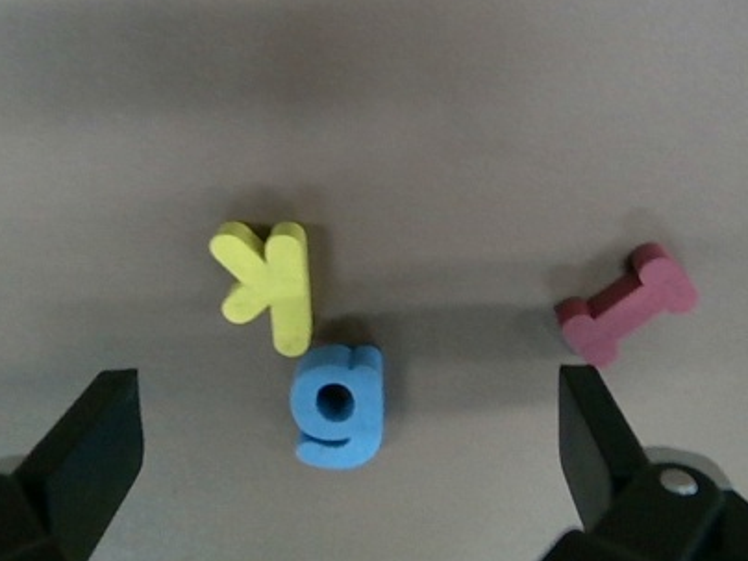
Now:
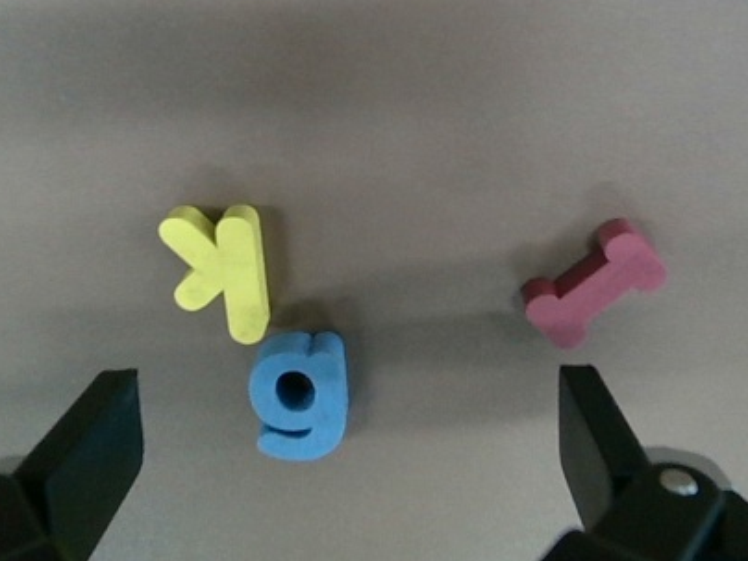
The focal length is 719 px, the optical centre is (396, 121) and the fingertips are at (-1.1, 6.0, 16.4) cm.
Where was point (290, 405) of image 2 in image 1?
[329, 416]
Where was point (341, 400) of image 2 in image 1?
[378, 412]
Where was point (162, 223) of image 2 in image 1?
[212, 238]
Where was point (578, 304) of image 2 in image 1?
[612, 325]
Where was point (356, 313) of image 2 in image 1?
[394, 328]
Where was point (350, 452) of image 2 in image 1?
[385, 461]
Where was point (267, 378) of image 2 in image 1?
[308, 390]
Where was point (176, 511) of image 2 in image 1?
[211, 515]
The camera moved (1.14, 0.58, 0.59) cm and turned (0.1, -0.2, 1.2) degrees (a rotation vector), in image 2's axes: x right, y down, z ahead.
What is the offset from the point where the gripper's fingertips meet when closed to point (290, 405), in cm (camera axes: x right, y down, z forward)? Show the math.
In image 1: (329, 416)
Lens distortion: small
Without the rotation = (329, 416) rotated by (-0.1, 0.2, -1.2) degrees = (338, 419)
Disparity in x = 338 - 290 = 48 px
Pixels from centre = 338 - 396 = -58 px
Depth = (focal length * move right - pixels from centre * move ahead) / disparity = (719 * 1.14 - (-58) * 0.59) / 48 = (819.66 - (-34.22)) / 48 = 853.88 / 48 = 17.8 cm
Right of the camera = (x - centre x) * depth / focal length = (290 - 396) * 17.8 / 719 = -2.6 cm
Down from the camera = (y - centre y) * depth / focal length = (405 - 121) * 17.8 / 719 = 7.0 cm
Offset = (right, down, depth) - fingertips = (-2.6, 7.0, 17.8) - (-1.1, 6.0, 16.4) = (-1.5, 1.0, 1.4) cm
Would the fingertips close on that exact spot? maybe
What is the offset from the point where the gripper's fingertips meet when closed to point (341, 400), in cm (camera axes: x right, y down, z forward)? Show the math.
In image 1: (378, 412)
Lens distortion: small
Without the rotation = (378, 412) rotated by (-0.1, 0.2, -1.2) degrees = (387, 414)
Disparity in x = 387 - 341 = 46 px
Pixels from centre = 387 - 396 = -9 px
Depth = (focal length * move right - pixels from centre * move ahead) / disparity = (719 * 1.14 - (-9) * 0.59) / 46 = (819.66 - (-5.31)) / 46 = 824.97 / 46 = 17.9 cm
Right of the camera = (x - centre x) * depth / focal length = (341 - 396) * 17.9 / 719 = -1.4 cm
Down from the camera = (y - centre y) * depth / focal length = (400 - 121) * 17.9 / 719 = 6.9 cm
Offset = (right, down, depth) - fingertips = (-1.4, 6.9, 17.9) - (-1.1, 6.0, 16.4) = (-0.3, 0.9, 1.5) cm
Would the fingertips close on that exact spot? maybe
